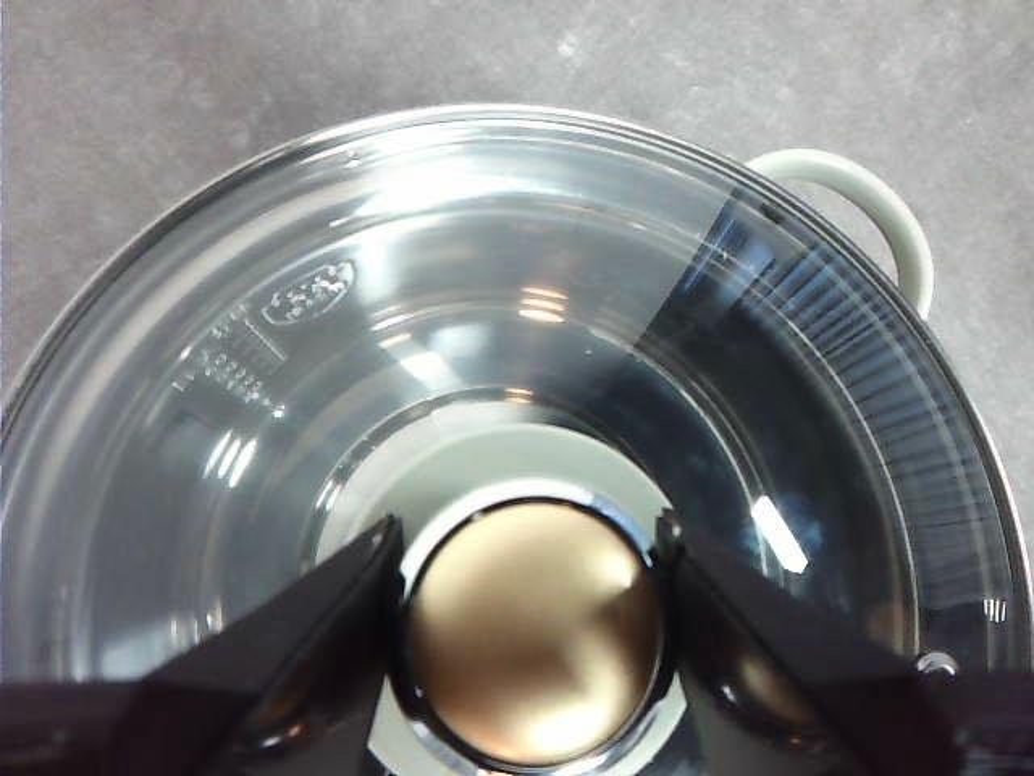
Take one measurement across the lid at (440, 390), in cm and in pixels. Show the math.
Physical size ≈ 22.0 cm
Edge pixels: (15, 396), (956, 384)
Apparent size = √((956 - 15)² + (396 - 384)²) = 941 px
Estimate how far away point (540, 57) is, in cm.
35.6
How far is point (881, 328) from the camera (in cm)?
19.3
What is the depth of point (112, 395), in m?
0.172
